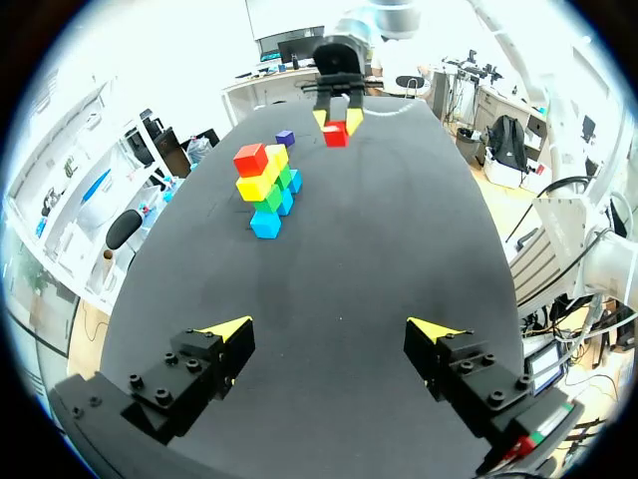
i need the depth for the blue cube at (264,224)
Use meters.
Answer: Its depth is about 0.270 m.
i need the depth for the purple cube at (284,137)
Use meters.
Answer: Its depth is about 0.426 m.
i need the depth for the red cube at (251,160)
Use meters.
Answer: Its depth is about 0.218 m.
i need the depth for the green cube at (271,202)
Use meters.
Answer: Its depth is about 0.267 m.
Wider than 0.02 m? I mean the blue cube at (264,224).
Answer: yes
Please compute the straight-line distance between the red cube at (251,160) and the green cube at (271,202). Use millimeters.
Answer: The distance is about 65 mm.
